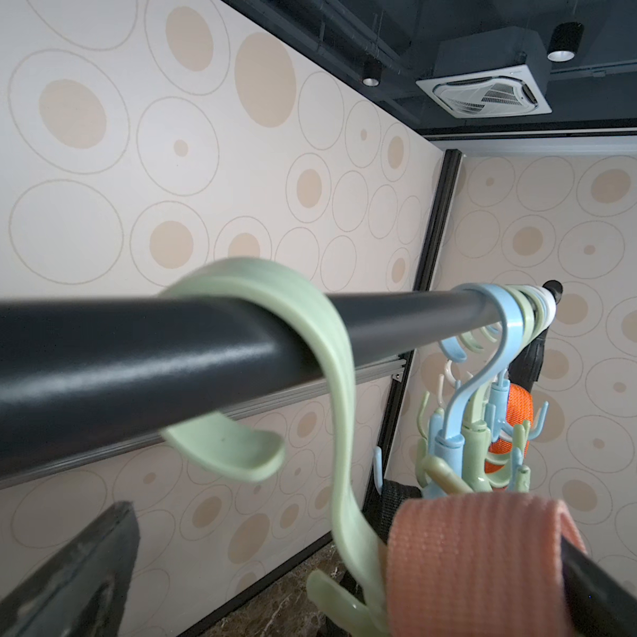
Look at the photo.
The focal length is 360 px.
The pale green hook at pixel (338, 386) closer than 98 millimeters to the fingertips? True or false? true
